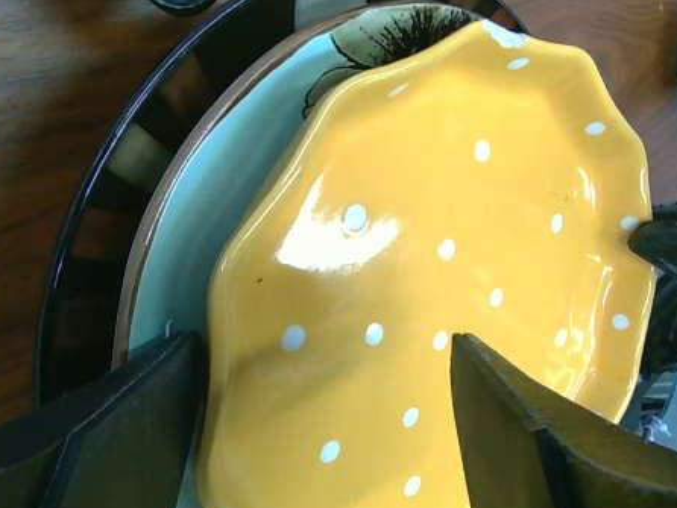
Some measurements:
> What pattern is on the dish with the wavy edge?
White polka dots
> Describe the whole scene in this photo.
A shiny yellow dish with white dots and a wavy edge is tilted over a light blue-green plate with a dark plant-like design. The plate rests in or on a black, round, openwork item on a dark brown wooden surface. Dark gripper fingers reach in from the edges of the view.
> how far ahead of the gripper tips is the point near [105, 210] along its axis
roughly 11 mm
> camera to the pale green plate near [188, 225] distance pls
roughly 134 mm
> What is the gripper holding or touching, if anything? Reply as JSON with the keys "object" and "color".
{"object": "dish with a wavy edge", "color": "yellow"}
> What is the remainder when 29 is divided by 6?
5
